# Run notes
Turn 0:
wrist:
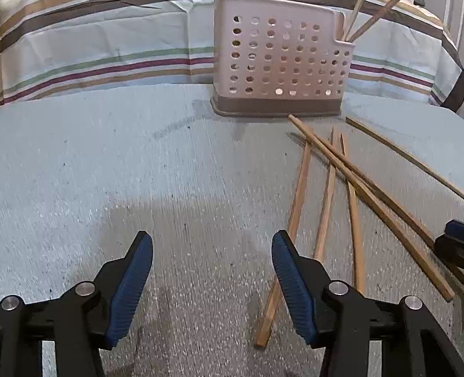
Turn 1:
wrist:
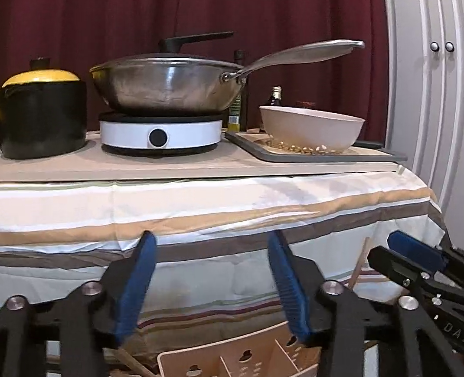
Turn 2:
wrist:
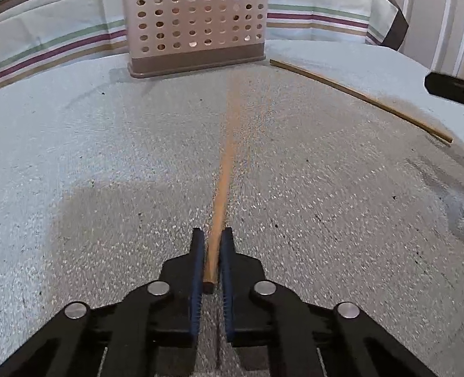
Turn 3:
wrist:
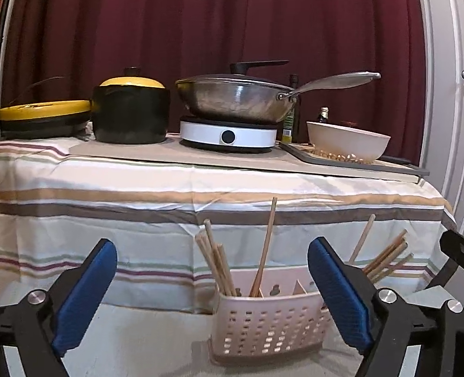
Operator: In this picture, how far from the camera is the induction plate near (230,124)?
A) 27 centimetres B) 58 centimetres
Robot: B)
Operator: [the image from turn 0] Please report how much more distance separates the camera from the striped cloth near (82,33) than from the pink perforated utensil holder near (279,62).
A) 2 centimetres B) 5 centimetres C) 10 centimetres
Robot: C)
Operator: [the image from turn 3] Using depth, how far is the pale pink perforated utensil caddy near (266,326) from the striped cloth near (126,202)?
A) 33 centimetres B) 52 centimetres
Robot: A)
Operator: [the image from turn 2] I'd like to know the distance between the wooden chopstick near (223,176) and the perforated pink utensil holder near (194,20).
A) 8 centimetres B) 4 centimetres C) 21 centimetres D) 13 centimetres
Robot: C)
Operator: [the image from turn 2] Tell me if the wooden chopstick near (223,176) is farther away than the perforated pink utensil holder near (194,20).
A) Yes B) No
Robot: B)
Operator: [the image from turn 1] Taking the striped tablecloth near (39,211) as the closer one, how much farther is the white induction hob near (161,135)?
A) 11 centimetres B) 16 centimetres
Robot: A)
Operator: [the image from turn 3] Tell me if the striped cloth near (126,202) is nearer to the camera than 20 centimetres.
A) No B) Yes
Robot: A)
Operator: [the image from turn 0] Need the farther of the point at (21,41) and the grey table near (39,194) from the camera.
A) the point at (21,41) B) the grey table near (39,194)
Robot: A)
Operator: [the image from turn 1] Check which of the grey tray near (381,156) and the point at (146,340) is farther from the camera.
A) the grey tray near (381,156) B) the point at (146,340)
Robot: A)
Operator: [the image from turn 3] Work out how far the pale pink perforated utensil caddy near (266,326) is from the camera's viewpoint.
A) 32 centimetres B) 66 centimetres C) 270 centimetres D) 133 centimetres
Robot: A)
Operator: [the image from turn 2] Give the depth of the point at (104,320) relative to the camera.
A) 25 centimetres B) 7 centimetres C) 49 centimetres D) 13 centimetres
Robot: B)
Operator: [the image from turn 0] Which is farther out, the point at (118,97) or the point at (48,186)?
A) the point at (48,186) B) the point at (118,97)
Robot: B)
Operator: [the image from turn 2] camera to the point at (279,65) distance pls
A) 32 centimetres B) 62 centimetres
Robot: A)
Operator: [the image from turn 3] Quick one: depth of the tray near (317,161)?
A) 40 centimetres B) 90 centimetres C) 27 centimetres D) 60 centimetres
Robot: D)
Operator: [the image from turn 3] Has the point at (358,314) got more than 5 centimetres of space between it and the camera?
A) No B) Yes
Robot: B)
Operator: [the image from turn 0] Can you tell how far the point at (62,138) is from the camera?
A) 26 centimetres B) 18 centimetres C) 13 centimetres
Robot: A)
